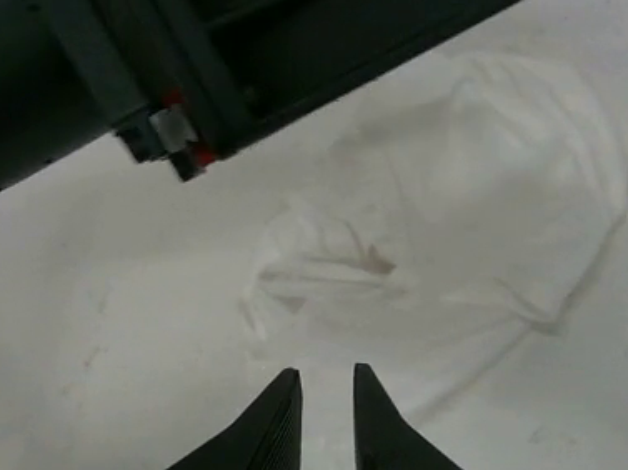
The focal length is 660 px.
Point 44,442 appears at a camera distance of 0.526 m.
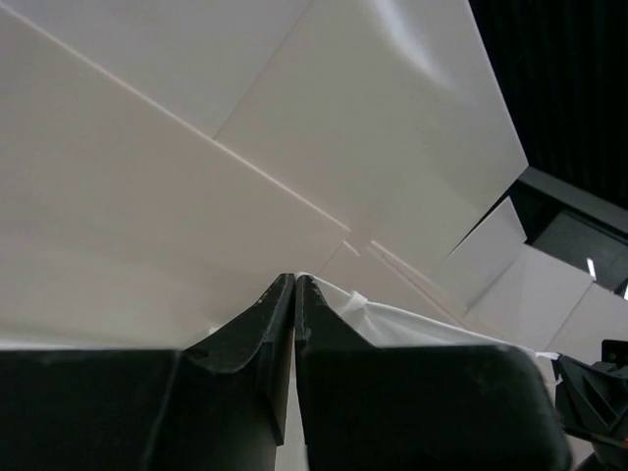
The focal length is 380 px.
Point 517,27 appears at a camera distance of 2.512 m.
